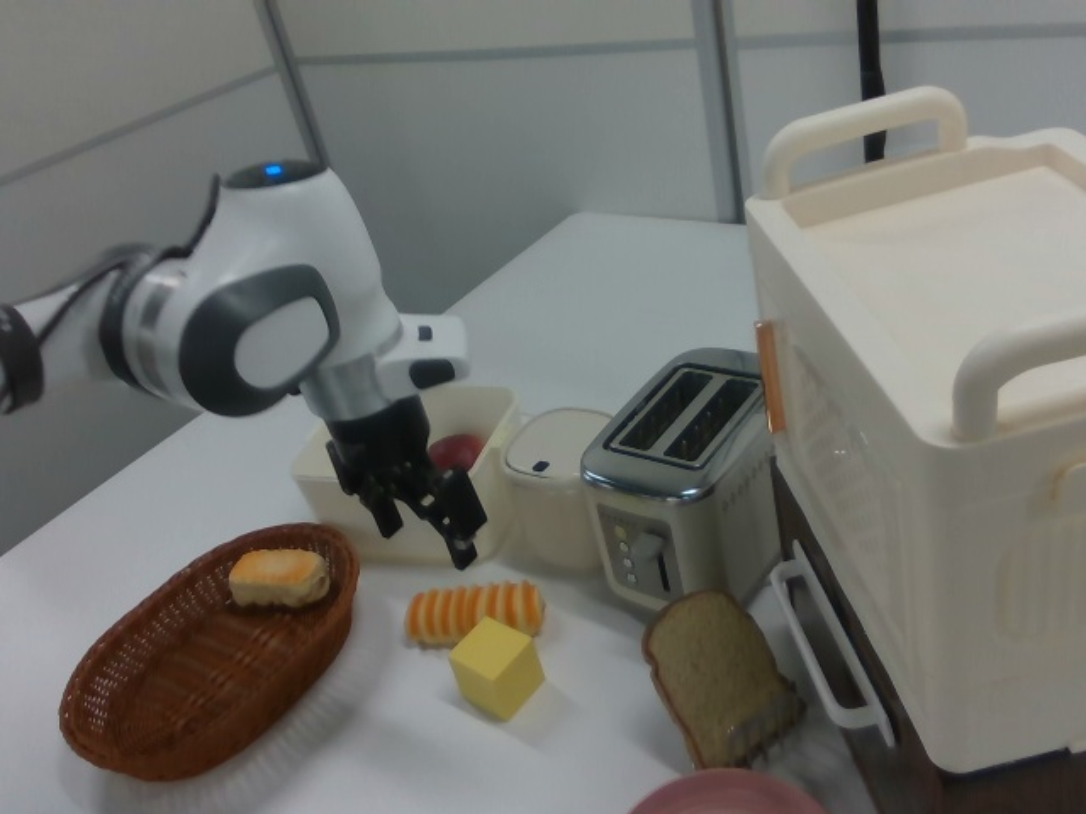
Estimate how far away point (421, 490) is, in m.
0.806
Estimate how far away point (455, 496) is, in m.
0.788
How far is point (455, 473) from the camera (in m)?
0.785
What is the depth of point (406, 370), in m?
0.741
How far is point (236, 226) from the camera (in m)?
0.655
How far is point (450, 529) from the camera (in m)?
0.814
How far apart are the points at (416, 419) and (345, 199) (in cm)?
18.0
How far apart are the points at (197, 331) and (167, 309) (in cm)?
3.1
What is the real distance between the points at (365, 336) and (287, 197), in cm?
11.3
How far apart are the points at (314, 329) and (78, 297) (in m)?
0.162
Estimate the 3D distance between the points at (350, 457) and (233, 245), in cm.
20.0
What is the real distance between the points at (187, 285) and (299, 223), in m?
0.081
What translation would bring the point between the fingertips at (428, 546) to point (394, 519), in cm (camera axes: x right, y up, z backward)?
-3.2, 2.1, -2.3
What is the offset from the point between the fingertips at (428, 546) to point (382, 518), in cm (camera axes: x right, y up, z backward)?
-4.1, 2.3, -1.2
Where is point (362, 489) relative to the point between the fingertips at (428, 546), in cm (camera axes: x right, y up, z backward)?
-5.2, 5.1, 2.5
